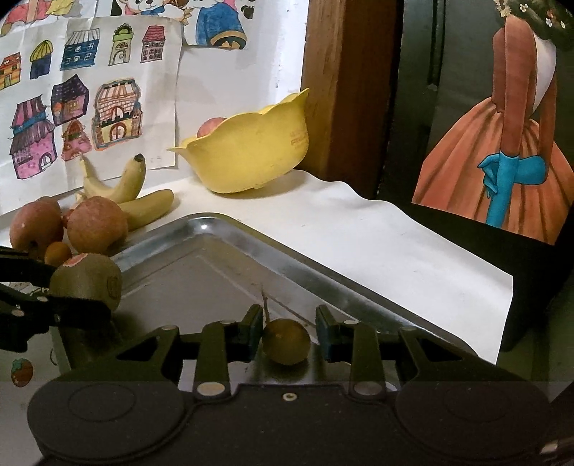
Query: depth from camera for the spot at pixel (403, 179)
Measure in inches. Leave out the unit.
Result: 25.2
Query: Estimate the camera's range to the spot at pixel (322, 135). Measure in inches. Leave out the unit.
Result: 18.3
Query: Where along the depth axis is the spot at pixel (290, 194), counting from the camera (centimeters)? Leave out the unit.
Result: 40.2
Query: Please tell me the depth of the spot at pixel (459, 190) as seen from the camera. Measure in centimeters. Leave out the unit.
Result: 61.0
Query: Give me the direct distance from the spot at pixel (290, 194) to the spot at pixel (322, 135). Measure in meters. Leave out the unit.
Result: 0.154
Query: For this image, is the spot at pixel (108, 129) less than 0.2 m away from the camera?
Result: no
